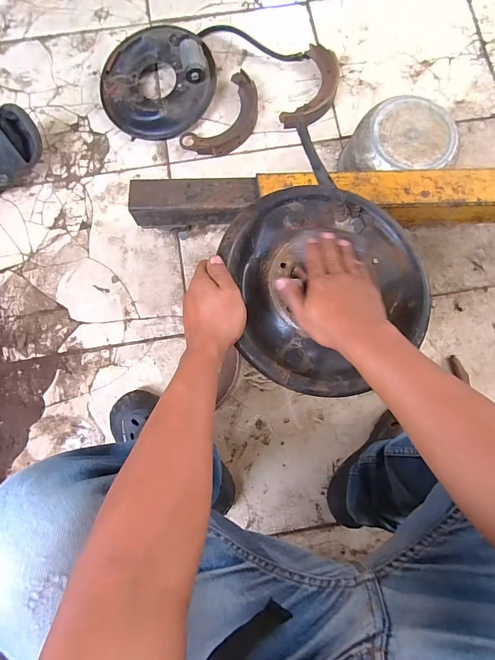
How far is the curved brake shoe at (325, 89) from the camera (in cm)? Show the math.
Edges: (322, 45), (286, 128)
Actual size across the view: about 21.4 cm
Size in pixels = sqrt((322 - 286)^2 + (128 - 45)^2) = 90 px
Focal length: about 360 px
Distance from the camera = focal length * actual size / size in pixels = 360 * 21.4 / 90 = 85.6 cm
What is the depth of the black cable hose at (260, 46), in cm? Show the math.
Edges: (203, 29), (308, 59)
Actual size across the view: about 26.9 cm
Size in pixels = sqrt((308 - 203)^2 + (59 - 29)^2) = 109 px
Distance from the camera = focal length * actual size / size in pixels = 360 * 26.9 / 109 = 88.8 cm
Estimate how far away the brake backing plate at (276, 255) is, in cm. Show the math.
Edges: (227, 269), (424, 270)
Actual size across the view: about 24.3 cm
Size in pixels = sqrt((424 - 227)^2 + (270 - 269)^2) = 197 px
Distance from the camera = focal length * actual size / size in pixels = 360 * 24.3 / 197 = 44.4 cm
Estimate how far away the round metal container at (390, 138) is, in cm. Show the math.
Edges: (339, 154), (458, 151)
Actual size across the view: about 25.4 cm
Size in pixels = sqrt((458 - 339)^2 + (154 - 151)^2) = 119 px
Distance from the camera = focal length * actual size / size in pixels = 360 * 25.4 / 119 = 76.8 cm
